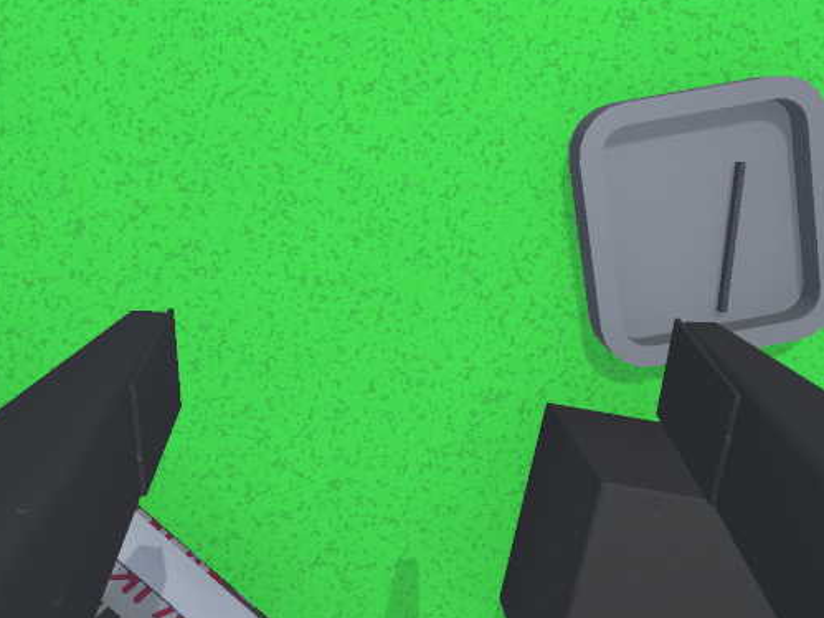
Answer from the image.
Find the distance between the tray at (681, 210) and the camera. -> About 0.267 metres.
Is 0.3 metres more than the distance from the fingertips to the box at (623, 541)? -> Yes
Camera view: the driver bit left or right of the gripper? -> Right for the driver bit.
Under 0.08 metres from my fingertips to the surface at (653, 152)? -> No
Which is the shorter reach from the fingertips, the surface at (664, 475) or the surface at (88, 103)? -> Looks like the surface at (664, 475).
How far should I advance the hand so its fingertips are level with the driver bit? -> The driver bit: 0.142 metres.
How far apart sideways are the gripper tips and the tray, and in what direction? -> Probably 0.100 metres to the right.
